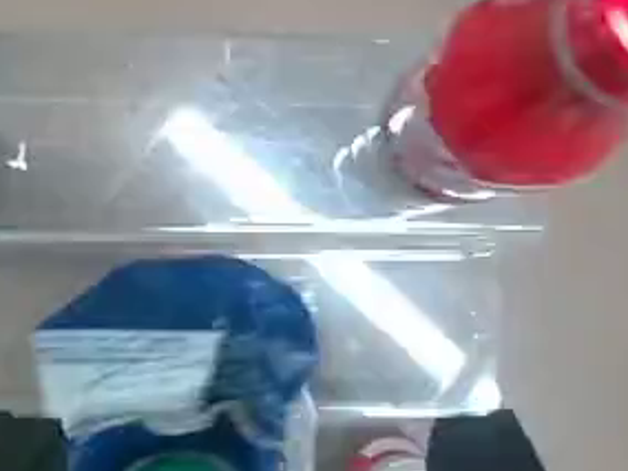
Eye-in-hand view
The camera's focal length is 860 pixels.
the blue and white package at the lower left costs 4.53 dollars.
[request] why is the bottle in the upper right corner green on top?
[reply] the top of that bottle is actually red, not green.
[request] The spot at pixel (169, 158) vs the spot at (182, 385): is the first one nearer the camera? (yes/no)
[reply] no
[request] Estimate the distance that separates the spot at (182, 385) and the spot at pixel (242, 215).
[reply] 13.8 centimetres
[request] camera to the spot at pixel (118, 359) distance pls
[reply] 17.8 centimetres
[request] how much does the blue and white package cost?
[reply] 4.53 dollars
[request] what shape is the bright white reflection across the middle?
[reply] a long diagonal strip
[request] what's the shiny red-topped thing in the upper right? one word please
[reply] bottle
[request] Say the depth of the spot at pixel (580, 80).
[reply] 15.2 centimetres
